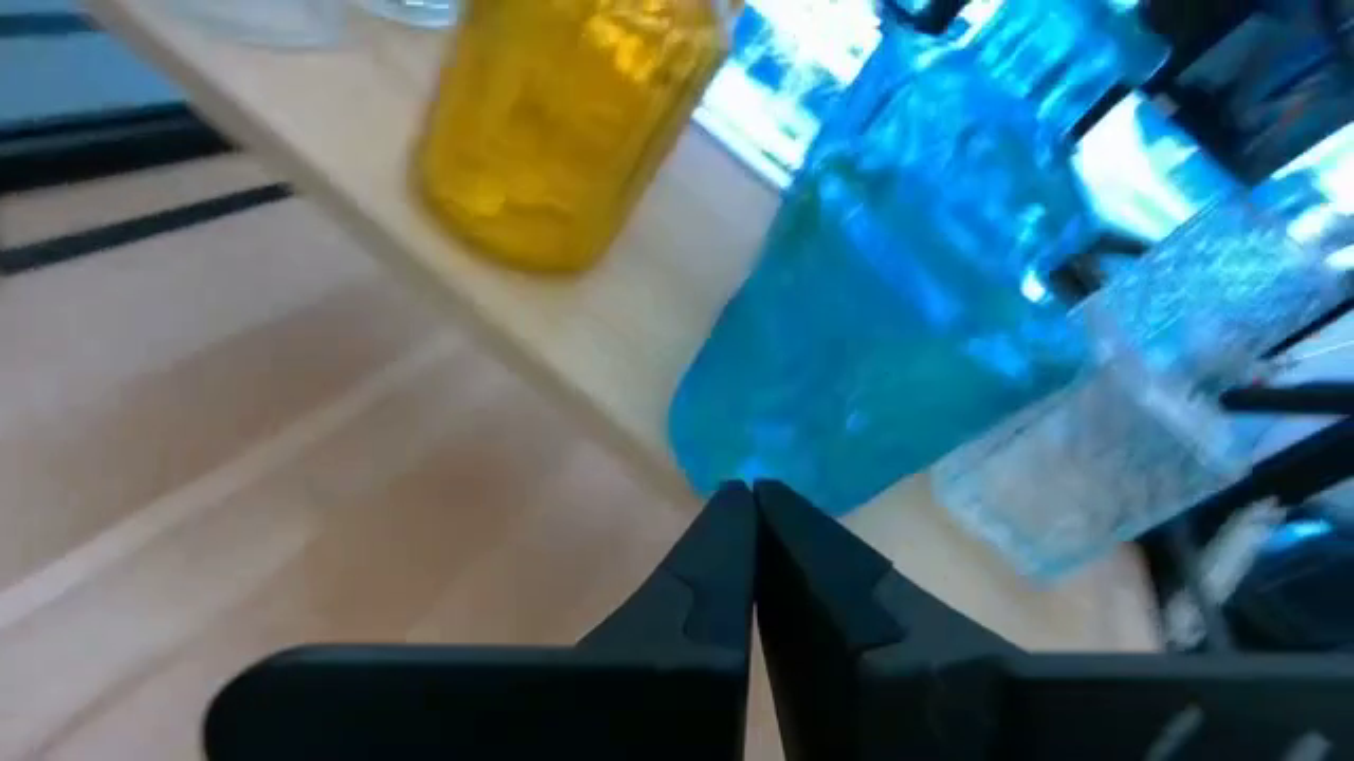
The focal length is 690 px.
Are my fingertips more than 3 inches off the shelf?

no

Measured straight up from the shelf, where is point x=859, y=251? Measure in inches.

2.7

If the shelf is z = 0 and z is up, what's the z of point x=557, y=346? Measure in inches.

0.0

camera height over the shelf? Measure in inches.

4.6

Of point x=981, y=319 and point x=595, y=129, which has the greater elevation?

point x=981, y=319

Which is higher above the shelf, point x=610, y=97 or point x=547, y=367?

point x=610, y=97

